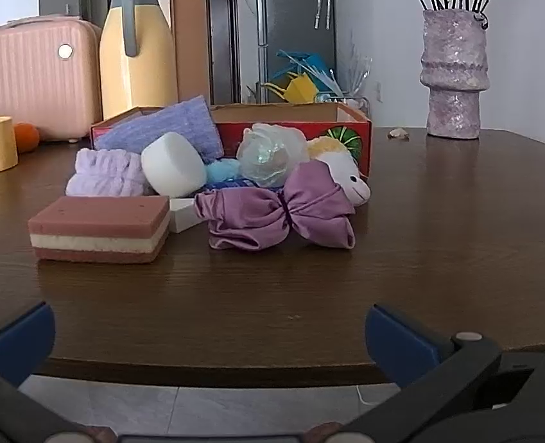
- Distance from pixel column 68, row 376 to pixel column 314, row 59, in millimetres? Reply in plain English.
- A straight line from pixel column 314, row 59 to pixel column 68, row 376 would be 2924 mm long.
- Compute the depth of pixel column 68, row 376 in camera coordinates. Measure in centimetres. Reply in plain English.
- From the lens, pixel column 68, row 376 is about 23.6 cm away.
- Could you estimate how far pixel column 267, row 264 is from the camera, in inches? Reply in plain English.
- From the lens, pixel column 267, row 264 is about 13.7 in away.
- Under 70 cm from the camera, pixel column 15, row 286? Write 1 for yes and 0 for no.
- 1
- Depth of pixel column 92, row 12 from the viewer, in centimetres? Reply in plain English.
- From the viewpoint of this photo, pixel column 92, row 12 is 380.5 cm away.
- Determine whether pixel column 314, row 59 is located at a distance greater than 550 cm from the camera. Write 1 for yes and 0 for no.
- 0
